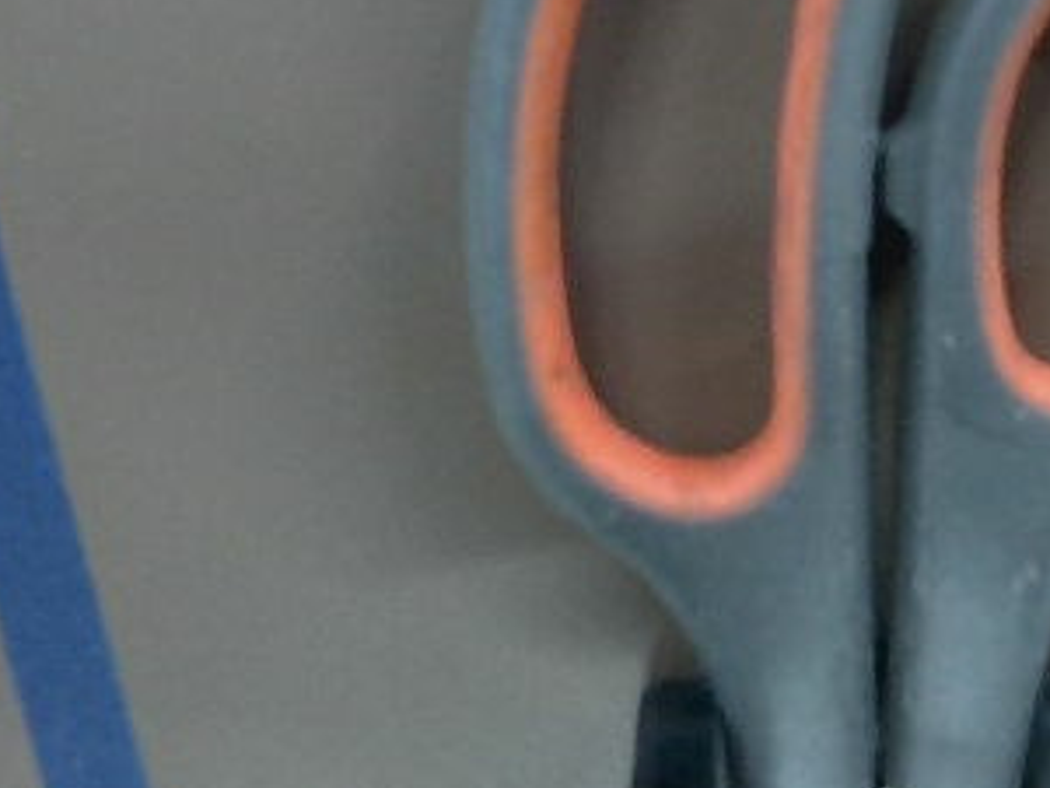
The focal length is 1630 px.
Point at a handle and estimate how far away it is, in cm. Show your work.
Pixel: (754, 544)
Edges: (471, 266), (863, 289)
Size in pixels = √((863 - 471)² + (289 - 266)²) = 393 px
Real size ≈ 3.4 cm
Distance = focal length · real size / size in pixels = 1630 · 3.4 / 393 = 14.1 cm
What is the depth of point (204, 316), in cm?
14.8
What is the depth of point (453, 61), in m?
0.145
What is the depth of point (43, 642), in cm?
15.3
